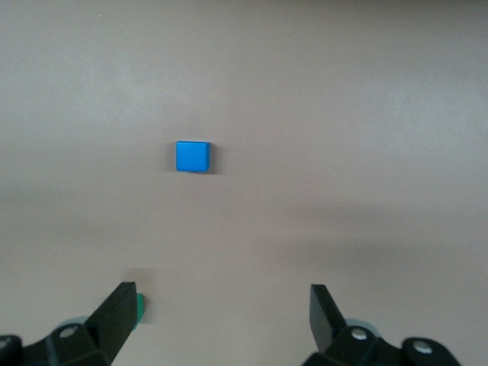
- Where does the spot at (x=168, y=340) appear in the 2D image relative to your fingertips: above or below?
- below
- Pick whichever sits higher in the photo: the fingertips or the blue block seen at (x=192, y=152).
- the blue block seen at (x=192, y=152)
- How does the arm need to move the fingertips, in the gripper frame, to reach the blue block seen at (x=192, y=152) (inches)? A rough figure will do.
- left: 3 inches, up: 3 inches and forward: 13 inches
